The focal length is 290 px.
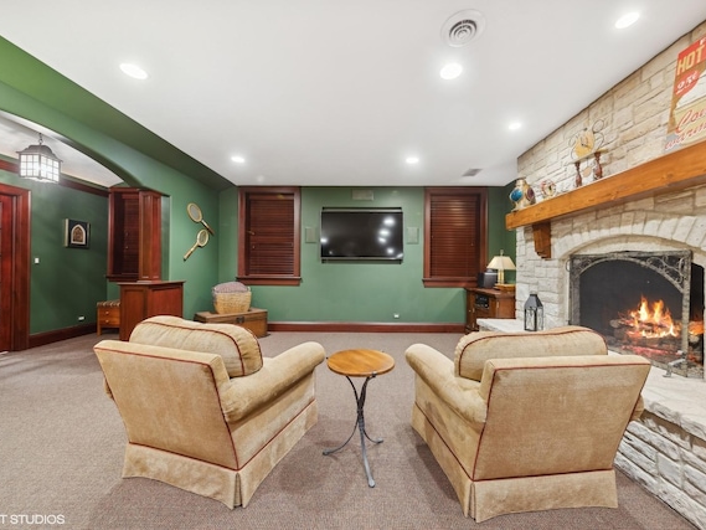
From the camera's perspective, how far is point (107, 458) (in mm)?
1787

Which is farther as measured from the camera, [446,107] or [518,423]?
[446,107]

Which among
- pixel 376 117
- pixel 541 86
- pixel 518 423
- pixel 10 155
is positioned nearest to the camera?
pixel 518 423

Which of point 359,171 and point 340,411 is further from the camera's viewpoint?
point 359,171

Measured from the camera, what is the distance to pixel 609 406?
122 cm

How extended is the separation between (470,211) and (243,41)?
4.26 m

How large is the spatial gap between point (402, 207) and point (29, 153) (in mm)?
4597

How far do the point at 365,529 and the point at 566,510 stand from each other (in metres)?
0.97

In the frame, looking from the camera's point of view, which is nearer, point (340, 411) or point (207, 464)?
point (207, 464)

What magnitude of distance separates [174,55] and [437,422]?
9.22 ft

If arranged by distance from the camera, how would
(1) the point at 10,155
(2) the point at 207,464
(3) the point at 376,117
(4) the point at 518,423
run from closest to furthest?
(4) the point at 518,423 → (2) the point at 207,464 → (3) the point at 376,117 → (1) the point at 10,155

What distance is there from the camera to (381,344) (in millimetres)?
4280

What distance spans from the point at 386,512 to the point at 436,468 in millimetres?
430

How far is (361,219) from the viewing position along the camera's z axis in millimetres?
4958

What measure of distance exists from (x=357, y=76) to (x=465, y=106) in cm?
99

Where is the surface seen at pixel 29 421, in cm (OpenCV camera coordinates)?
(-239, 116, 219)

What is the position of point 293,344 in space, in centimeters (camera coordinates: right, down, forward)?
(-88, 119, 433)

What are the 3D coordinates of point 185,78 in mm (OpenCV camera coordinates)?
(-1212, -1356, 2122)

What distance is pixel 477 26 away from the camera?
160 cm

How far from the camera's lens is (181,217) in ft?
13.8

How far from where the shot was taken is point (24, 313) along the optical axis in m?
3.89

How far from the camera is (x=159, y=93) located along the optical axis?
7.58ft
